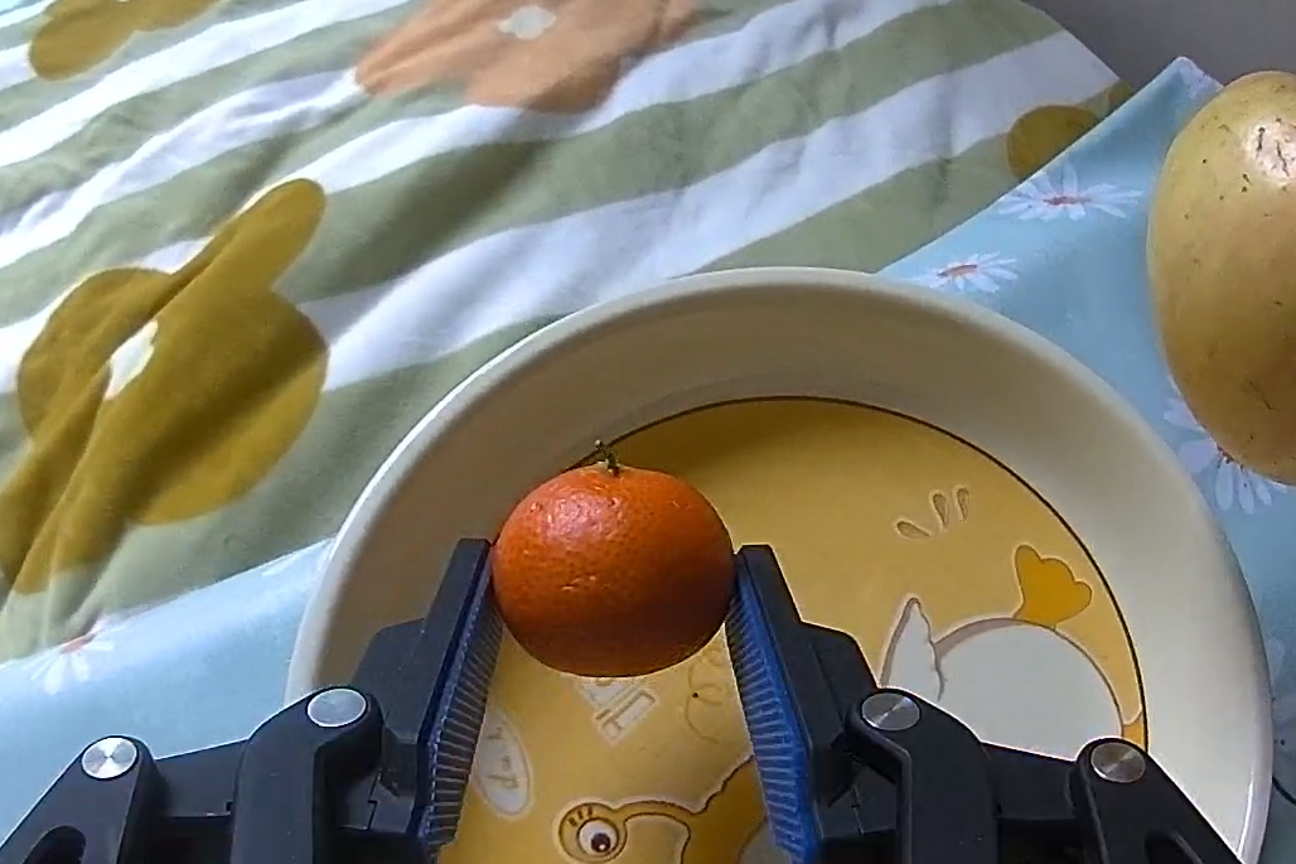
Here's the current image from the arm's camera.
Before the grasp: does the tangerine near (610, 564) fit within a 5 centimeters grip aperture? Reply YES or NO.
YES
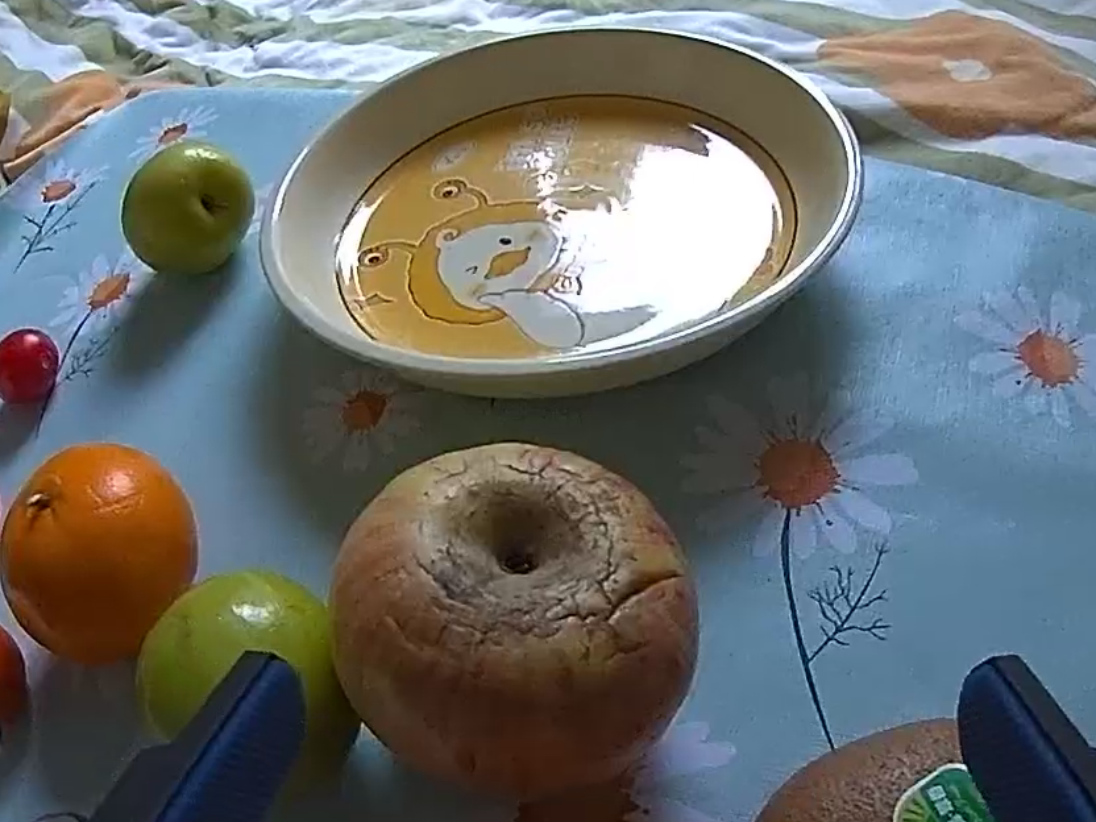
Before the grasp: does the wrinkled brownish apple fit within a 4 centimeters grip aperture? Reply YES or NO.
NO
